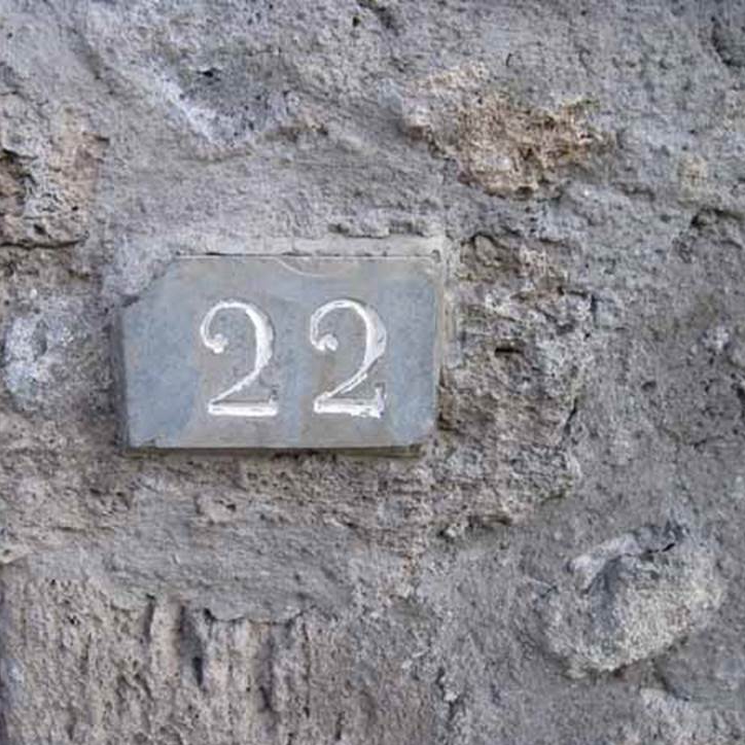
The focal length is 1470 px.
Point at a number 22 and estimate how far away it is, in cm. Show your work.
Location: (319, 344)
Endpoints: (203, 344), (376, 362)
Span in the image = √((376 - 203)² + (362 - 344)²) = 174 px
Physical span ≈ 9.6 cm
Distance = focal length × physical span / span in the image = 1470 × 9.6 / 174 = 81.1 cm
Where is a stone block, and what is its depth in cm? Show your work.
Location: (284, 352)
Endpoints: (122, 370), (438, 333)
Span in the image = √((438 - 122)² + (370 - 333)²) = 318 px
Physical span ≈ 17.6 cm
Distance = focal length × physical span / span in the image = 1470 × 17.6 / 318 = 81.4 cm
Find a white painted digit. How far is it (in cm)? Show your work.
Location: (360, 377)
Endpoints: (347, 299), (353, 416)
Span in the image = √((353 - 347)² + (416 - 299)²) = 117 px
Physical span ≈ 6.5 cm
Distance = focal length × physical span / span in the image = 1470 × 6.5 / 117 = 81.7 cm
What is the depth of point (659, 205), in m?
0.842
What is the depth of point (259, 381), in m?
0.815
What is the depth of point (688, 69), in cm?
82.8
